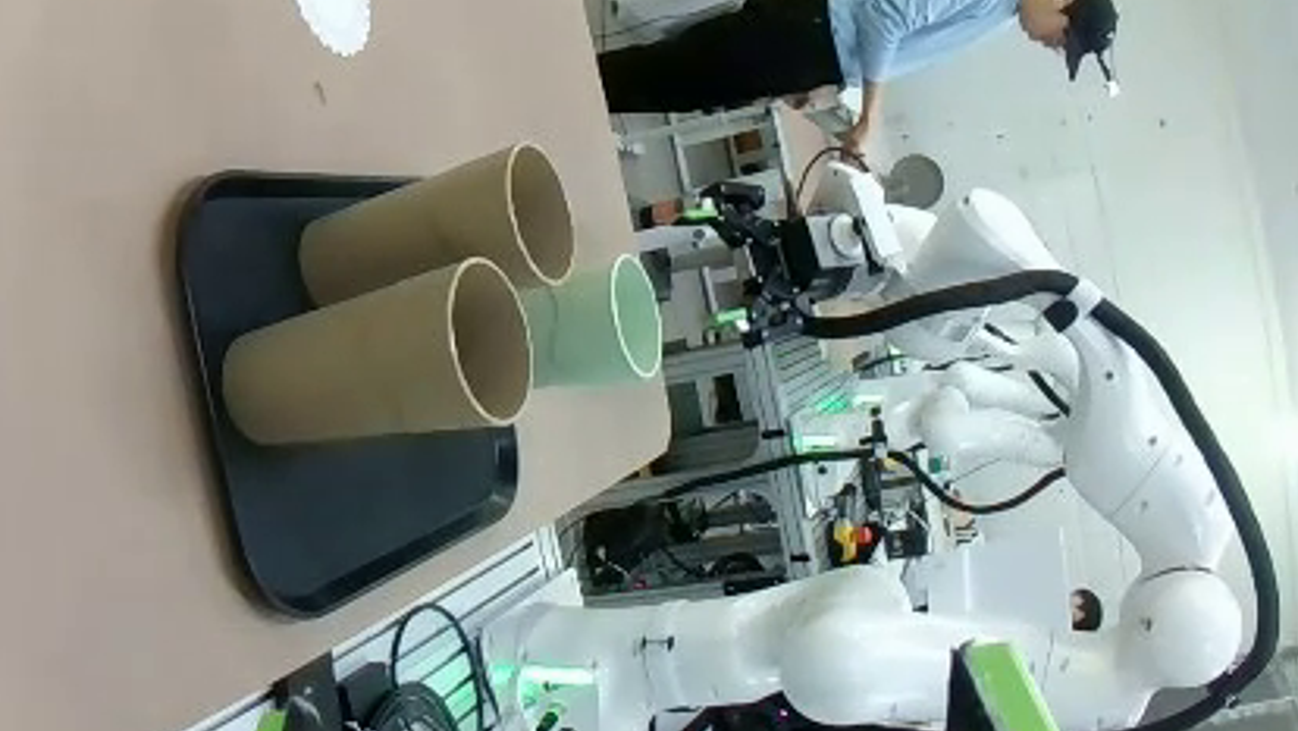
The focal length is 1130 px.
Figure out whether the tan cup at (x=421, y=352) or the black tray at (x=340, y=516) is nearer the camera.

the tan cup

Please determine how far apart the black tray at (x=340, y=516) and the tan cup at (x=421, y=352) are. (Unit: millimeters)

190 millimetres

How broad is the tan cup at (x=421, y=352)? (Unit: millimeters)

73 millimetres

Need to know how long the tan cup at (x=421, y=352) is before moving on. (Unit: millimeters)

173 millimetres

